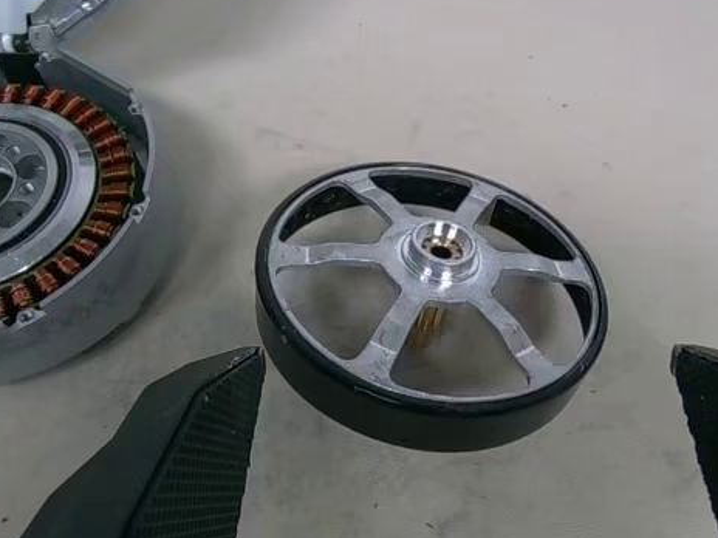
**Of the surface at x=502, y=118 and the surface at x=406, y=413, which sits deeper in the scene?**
The surface at x=502, y=118

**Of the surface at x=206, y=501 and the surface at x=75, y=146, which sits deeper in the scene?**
The surface at x=75, y=146

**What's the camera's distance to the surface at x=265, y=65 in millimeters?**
209 mm

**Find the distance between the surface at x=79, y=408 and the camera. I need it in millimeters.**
146 mm

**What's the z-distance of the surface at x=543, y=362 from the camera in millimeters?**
123 mm

